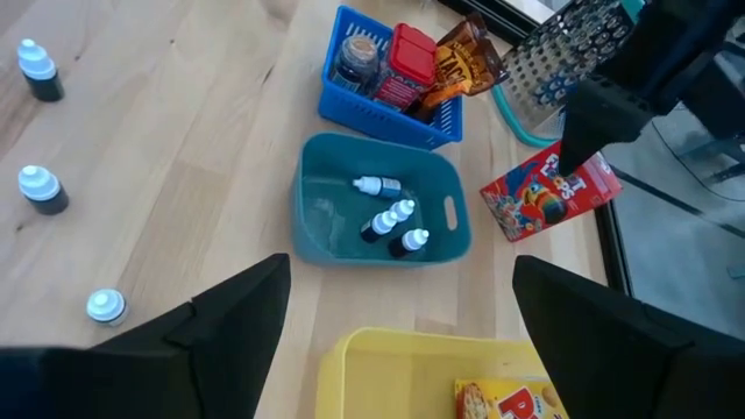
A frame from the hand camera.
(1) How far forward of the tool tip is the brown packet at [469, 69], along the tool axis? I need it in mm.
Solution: Approx. 312 mm.
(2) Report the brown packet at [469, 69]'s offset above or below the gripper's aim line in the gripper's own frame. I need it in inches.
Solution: Up by 2.1 in.
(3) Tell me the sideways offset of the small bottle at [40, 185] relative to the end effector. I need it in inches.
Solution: Left by 8.2 in.
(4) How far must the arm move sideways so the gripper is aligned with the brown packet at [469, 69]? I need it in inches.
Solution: Right by 3.5 in.
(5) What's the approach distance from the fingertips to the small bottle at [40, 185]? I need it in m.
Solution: Approx. 0.118 m.
